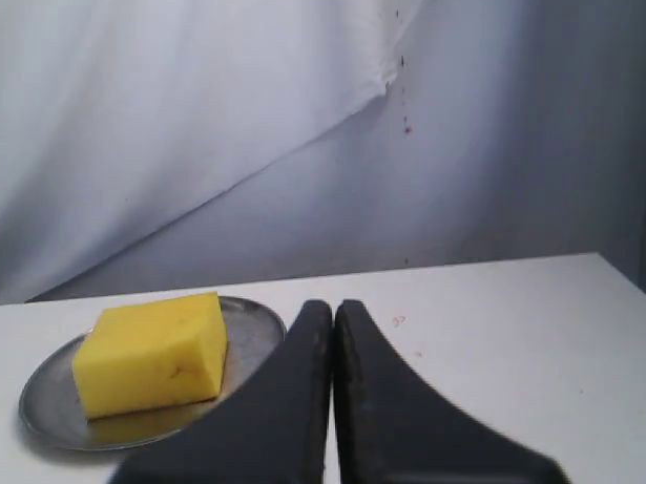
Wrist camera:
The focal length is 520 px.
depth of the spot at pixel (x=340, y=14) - 80.6 cm
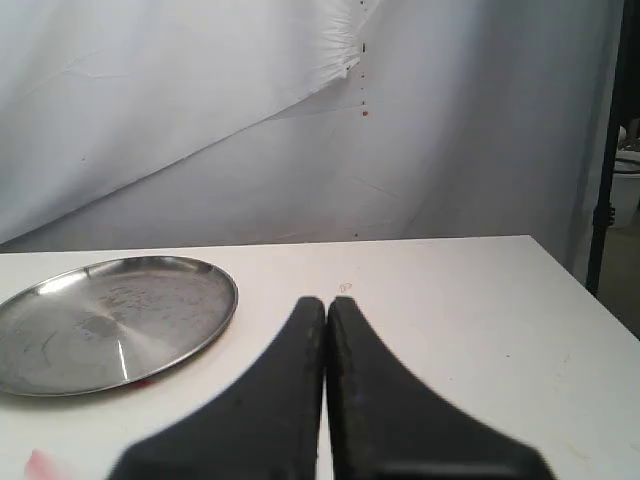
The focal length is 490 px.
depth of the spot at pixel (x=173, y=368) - 46.9 cm
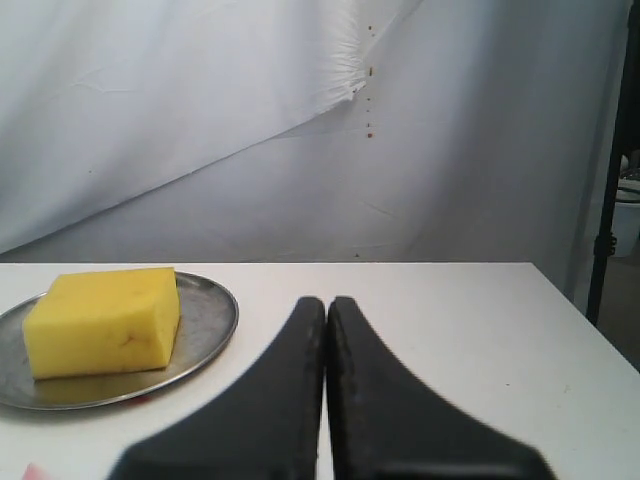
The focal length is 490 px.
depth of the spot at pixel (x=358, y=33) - 83.6 cm
